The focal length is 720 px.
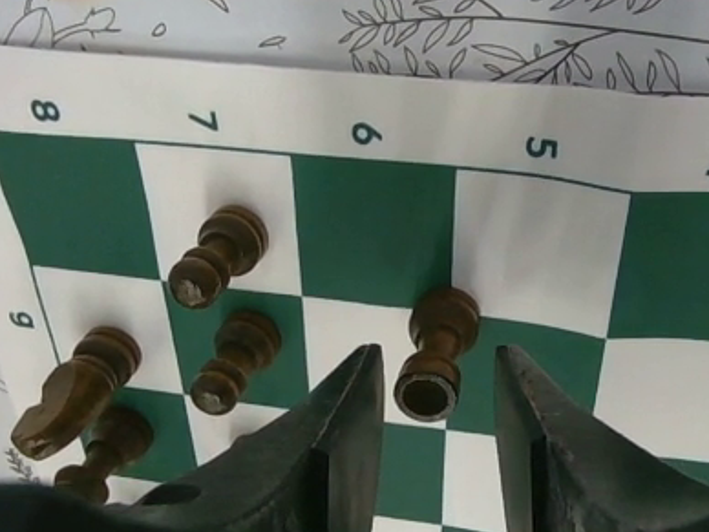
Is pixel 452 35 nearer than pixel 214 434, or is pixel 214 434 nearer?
pixel 452 35

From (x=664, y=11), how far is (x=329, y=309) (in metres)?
0.101

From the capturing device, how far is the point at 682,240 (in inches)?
5.75

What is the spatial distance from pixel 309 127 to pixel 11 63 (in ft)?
0.225

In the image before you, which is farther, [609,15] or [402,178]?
[402,178]

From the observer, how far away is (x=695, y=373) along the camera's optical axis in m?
0.162

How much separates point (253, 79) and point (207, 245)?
0.122 feet

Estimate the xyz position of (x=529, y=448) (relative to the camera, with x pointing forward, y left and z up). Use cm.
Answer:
(9.3, -2.3, -2.4)

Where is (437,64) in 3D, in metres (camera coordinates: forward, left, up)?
(0.145, -0.017, 0.041)

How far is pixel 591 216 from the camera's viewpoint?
5.85 inches

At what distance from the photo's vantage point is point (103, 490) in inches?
8.02

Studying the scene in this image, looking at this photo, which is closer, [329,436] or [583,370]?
[329,436]

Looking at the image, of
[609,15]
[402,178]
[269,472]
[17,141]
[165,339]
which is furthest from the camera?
[165,339]

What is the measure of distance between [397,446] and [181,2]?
122mm

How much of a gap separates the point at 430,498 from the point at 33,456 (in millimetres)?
102

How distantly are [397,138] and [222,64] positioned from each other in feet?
0.130

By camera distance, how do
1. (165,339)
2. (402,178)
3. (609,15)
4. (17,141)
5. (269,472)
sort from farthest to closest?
(165,339) → (17,141) → (402,178) → (609,15) → (269,472)

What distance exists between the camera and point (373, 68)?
0.489 feet

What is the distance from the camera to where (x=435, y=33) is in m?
0.142

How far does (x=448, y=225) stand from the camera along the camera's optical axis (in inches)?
6.29

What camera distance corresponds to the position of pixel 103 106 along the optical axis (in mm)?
167

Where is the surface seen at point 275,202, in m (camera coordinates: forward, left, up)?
(0.168, 0.018, 0.015)

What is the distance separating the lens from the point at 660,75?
0.134m
